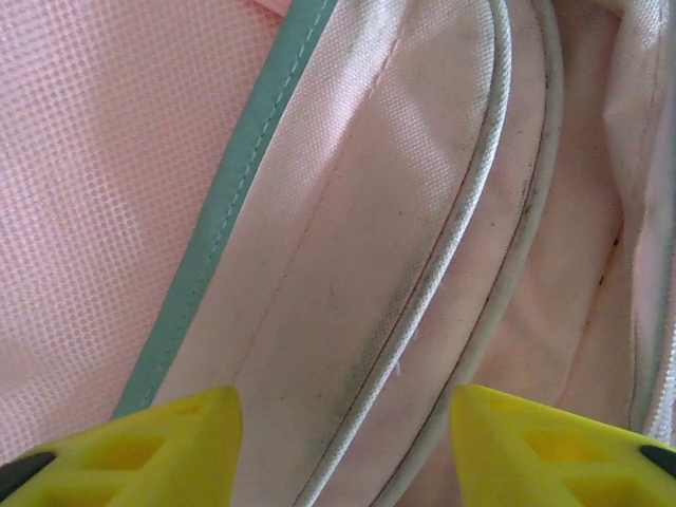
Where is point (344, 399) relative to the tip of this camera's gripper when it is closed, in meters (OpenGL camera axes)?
(0.000, -0.004, -0.016)

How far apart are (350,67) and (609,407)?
114 millimetres

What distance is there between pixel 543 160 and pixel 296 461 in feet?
0.34

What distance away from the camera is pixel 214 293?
10.8 cm

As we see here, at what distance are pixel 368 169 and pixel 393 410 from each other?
2.62 inches

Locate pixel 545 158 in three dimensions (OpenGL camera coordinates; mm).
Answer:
(54, 25, -109)

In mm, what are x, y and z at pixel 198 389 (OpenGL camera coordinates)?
(-38, -37, -113)

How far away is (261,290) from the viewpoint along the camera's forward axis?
0.11 m

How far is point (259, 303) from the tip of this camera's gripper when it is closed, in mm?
34

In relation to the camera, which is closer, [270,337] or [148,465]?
[148,465]

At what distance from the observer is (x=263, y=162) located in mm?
101

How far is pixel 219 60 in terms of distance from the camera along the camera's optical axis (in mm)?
101

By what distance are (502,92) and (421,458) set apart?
10.3cm

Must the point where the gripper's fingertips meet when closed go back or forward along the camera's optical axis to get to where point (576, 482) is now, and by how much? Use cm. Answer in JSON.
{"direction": "back", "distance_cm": 3.6}

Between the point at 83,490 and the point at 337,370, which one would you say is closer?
the point at 83,490

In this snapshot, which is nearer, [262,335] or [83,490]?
[83,490]

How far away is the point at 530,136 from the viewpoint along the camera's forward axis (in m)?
0.11

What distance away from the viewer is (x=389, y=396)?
0.12m

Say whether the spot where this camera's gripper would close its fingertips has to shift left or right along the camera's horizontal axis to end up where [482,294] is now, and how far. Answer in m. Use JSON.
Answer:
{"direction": "right", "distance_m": 0.038}

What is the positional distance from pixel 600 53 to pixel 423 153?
5.4 cm

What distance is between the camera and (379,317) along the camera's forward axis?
0.11 meters

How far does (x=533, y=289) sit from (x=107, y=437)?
10.9 centimetres

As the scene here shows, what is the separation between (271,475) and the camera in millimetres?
114

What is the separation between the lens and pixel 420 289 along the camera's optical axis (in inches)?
4.11

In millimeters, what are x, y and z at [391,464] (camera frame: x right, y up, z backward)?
(16, -63, -122)
